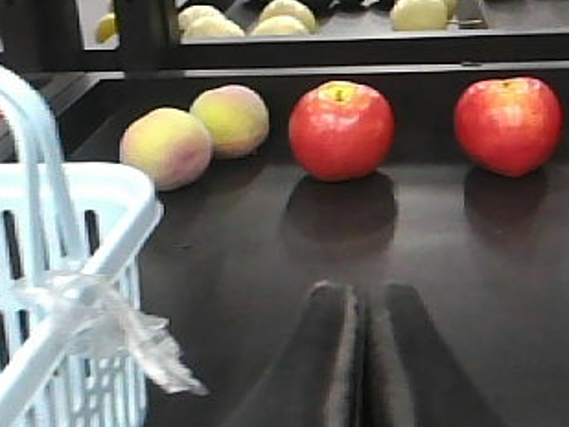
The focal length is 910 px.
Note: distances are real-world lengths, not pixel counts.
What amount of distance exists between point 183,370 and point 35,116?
12.2 cm

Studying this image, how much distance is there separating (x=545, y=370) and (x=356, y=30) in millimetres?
811

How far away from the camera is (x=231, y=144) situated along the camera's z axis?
2.942 ft

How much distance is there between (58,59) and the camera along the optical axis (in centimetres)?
104.3

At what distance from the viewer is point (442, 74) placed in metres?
0.904

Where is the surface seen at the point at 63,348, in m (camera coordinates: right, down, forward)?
(-0.088, 0.054, 0.386)

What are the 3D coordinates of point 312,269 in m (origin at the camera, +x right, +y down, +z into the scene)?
(0.021, 0.043, 0.712)

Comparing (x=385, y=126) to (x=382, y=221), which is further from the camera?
(x=385, y=126)

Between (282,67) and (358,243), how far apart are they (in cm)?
36.7

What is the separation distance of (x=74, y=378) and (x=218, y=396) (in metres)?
0.160

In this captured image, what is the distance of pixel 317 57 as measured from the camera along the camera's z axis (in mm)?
1030

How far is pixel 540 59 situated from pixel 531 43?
0.074 ft

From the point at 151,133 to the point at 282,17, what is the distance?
35.0cm

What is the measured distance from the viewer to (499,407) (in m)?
0.540

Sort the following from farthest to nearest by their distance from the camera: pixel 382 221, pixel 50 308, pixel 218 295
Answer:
1. pixel 382 221
2. pixel 218 295
3. pixel 50 308

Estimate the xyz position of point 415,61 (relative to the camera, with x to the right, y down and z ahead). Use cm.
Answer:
(14.7, -17.2, 101.5)

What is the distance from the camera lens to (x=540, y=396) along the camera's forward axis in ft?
1.794

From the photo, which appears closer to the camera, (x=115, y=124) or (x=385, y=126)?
(x=385, y=126)

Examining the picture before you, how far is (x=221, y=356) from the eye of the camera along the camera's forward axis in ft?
2.044

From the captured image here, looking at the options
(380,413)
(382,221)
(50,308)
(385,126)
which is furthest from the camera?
(385,126)

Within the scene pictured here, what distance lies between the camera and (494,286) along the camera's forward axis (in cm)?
66.1

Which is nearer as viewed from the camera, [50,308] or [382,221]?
[50,308]

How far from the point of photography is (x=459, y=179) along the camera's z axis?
0.832m
